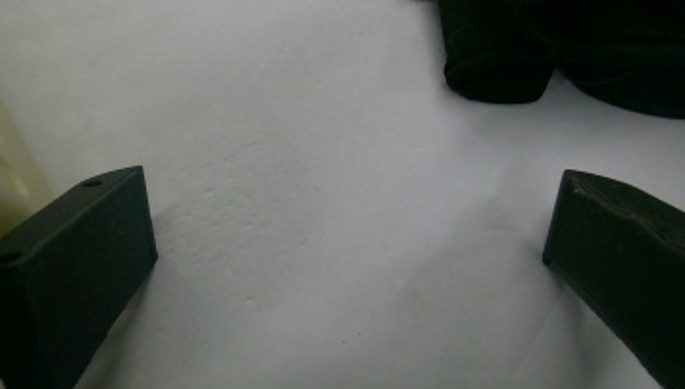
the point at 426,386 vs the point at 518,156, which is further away the point at 518,156
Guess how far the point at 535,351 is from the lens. approx. 3.6 inches
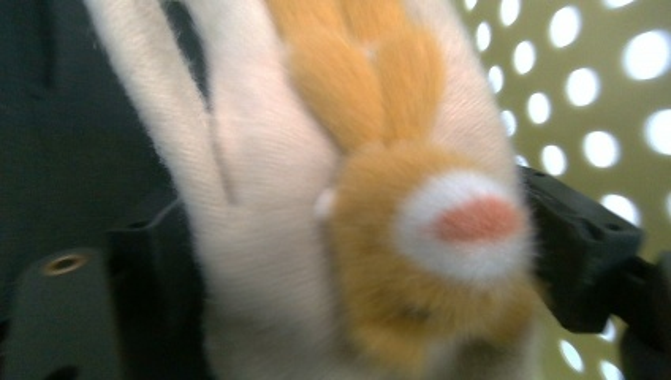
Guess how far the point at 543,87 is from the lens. approx. 3.5 inches
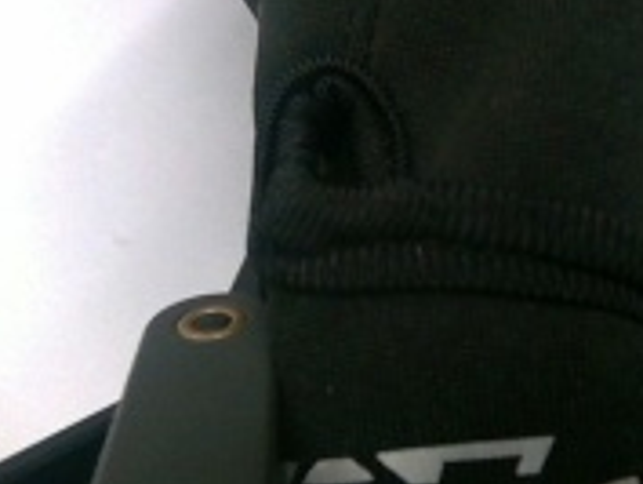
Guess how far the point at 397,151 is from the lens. approx. 3.0 inches
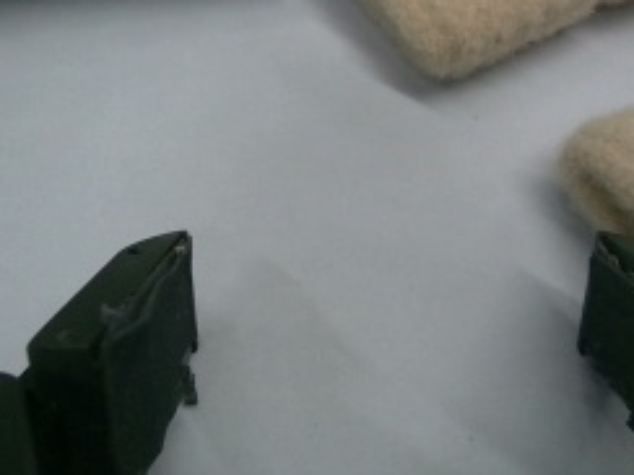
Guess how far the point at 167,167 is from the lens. approx. 5.0 inches
